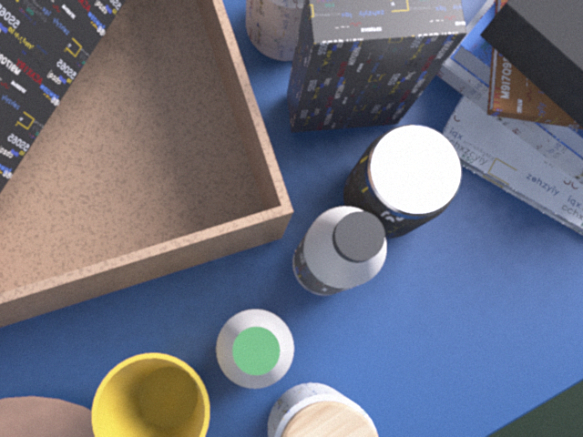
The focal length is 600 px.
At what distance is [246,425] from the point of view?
48.7 cm

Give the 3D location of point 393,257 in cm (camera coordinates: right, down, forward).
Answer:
(8.8, 3.3, 52.1)

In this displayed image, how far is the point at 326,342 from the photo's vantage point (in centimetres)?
50.4

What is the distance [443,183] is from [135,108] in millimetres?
270

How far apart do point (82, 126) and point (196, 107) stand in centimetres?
9.9

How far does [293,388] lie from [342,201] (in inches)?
6.41

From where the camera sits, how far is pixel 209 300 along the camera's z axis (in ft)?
1.647

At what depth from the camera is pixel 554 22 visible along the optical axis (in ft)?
1.438

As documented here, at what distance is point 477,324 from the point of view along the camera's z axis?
0.517 meters

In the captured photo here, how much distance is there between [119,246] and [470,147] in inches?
12.35

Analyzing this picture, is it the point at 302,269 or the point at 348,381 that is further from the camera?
the point at 348,381

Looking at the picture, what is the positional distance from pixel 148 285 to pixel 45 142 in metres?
0.153

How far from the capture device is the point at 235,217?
51.3 cm

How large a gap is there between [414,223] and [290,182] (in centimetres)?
12.5

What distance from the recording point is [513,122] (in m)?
0.525

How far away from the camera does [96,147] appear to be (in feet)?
1.688

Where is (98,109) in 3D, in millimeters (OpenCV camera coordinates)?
(-168, -95, 521)

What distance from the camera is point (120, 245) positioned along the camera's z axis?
0.501 meters

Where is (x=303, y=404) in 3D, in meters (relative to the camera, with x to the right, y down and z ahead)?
(0.008, 0.124, 0.402)
